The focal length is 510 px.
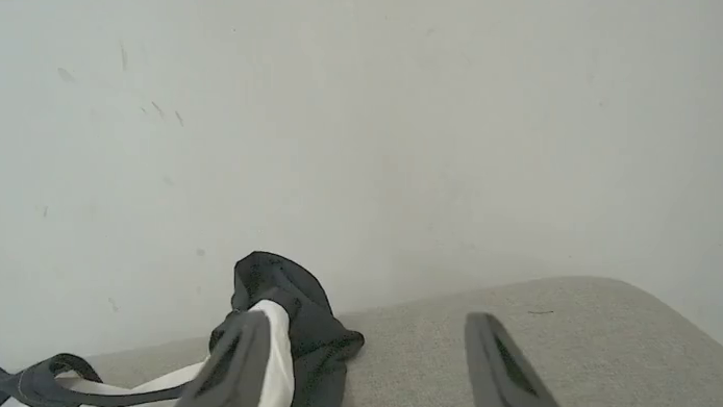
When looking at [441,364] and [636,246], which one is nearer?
[441,364]

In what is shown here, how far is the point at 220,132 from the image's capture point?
1.801 feet

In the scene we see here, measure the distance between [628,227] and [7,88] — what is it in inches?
27.02

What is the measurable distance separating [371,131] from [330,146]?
0.150 ft

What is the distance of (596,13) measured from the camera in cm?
51.9

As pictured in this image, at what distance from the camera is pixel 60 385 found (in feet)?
1.146

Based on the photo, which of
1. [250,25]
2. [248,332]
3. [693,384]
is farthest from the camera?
[250,25]

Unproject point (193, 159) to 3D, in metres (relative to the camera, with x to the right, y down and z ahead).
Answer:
(-0.180, -0.045, 0.558)

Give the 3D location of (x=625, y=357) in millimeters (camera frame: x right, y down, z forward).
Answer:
(192, 112, 360)

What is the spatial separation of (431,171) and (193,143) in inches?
10.05

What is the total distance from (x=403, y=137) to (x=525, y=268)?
0.714ft

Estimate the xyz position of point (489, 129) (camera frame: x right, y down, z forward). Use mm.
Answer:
(134, -77, 556)

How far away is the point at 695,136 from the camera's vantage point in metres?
0.561

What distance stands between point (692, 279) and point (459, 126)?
35.9 cm

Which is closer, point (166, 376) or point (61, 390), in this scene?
point (61, 390)

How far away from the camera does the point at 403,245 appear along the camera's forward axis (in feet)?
1.959

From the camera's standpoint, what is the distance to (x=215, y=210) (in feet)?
1.892

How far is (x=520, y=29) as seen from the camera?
0.523 metres

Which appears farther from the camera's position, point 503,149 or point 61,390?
point 503,149

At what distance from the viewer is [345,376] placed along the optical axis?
0.365m

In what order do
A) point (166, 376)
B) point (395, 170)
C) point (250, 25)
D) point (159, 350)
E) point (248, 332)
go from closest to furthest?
point (248, 332)
point (166, 376)
point (159, 350)
point (250, 25)
point (395, 170)

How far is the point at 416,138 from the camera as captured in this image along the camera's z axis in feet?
1.826

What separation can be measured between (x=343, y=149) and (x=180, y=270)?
0.238 meters
